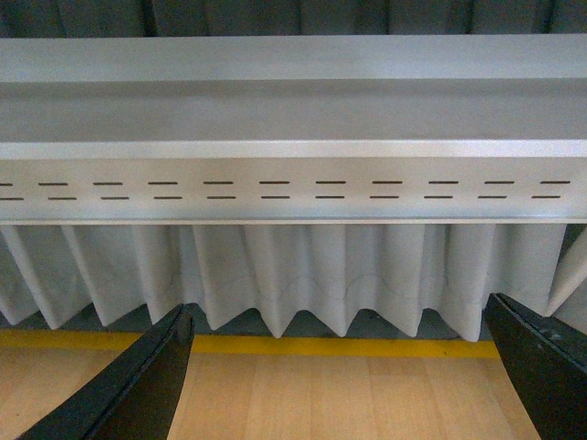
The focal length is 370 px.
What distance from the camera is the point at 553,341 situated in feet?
0.25

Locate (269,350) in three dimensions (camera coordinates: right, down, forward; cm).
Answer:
(-5.5, 27.9, 80.5)

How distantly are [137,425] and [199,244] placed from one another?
0.65 meters

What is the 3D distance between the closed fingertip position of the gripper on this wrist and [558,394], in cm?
5.5

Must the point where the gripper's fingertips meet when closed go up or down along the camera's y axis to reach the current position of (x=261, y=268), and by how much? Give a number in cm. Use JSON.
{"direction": "down", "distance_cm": 6.2}

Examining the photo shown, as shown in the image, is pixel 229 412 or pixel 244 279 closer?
pixel 229 412

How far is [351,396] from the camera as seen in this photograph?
70.5cm

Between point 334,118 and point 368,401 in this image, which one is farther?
point 368,401

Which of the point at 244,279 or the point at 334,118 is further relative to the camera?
the point at 244,279

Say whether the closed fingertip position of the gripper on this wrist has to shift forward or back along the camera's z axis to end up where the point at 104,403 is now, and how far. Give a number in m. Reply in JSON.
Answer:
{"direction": "back", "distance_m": 0.036}

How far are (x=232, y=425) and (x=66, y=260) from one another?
48.4 centimetres

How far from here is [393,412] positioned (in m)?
0.68

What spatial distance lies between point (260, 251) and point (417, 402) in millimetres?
416

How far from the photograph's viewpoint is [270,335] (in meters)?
0.84

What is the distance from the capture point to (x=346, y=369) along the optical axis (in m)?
0.76

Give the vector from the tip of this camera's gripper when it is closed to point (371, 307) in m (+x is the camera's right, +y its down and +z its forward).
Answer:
(0.159, 0.157, 0.689)

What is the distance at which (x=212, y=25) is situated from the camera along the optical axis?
0.56 metres

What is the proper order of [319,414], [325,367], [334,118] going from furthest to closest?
[325,367] > [319,414] > [334,118]

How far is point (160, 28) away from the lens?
0.57m

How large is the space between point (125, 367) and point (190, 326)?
0.089 feet

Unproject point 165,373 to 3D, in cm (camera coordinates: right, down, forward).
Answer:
(-2.9, 3.4, 8.2)

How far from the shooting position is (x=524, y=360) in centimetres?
8.4

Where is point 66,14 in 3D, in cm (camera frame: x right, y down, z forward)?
(-35.8, -33.1, 56.9)

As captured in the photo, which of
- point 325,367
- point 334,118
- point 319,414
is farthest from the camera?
point 325,367

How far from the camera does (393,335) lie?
2.714ft

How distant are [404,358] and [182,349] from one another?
31.04 inches

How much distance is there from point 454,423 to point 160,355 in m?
0.74
